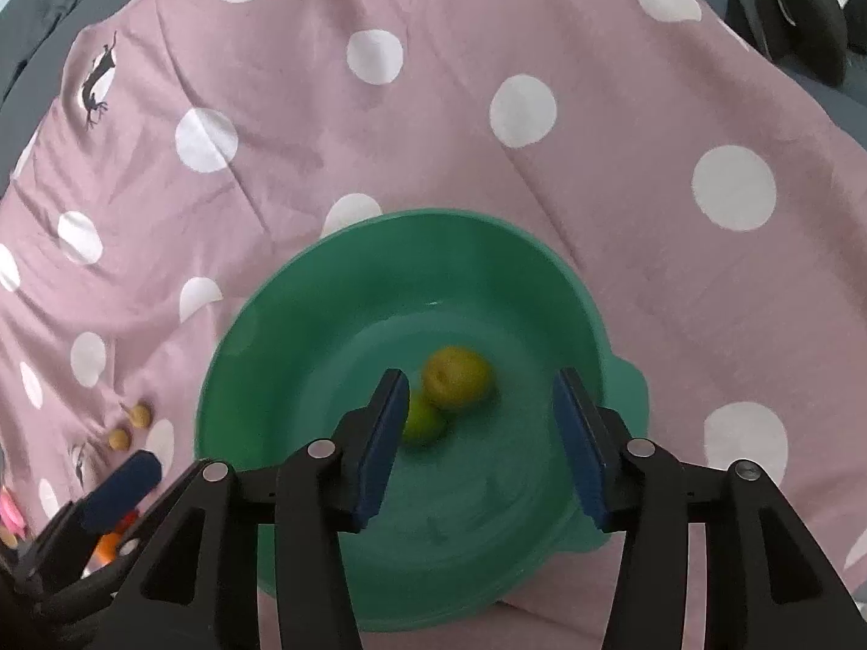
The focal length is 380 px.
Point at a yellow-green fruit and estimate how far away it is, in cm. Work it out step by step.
Location: (456, 375)
Edges: (427, 398), (482, 357)
Size in the image = √((482 − 427)² + (398 − 357)²) = 69 px
Actual size ≈ 3.6 cm
Distance from the camera = focal length × actual size ÷ size in the image = 380 × 3.6 ÷ 69 = 19.8 cm
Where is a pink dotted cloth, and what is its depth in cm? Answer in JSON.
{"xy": [446, 37], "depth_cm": 32.1}
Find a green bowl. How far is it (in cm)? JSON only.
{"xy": [477, 507], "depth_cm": 16.9}
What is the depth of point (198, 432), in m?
0.14
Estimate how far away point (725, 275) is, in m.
0.23
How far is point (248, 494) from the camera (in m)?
0.06
